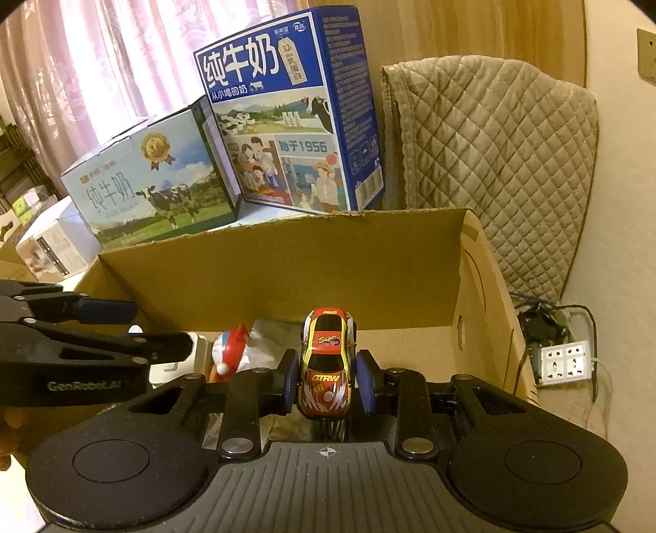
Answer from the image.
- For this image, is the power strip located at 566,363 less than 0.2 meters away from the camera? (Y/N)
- N.
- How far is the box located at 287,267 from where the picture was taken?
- About 0.231 meters from the camera.
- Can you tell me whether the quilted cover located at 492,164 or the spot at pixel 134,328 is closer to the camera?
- It looks like the spot at pixel 134,328 is nearer.
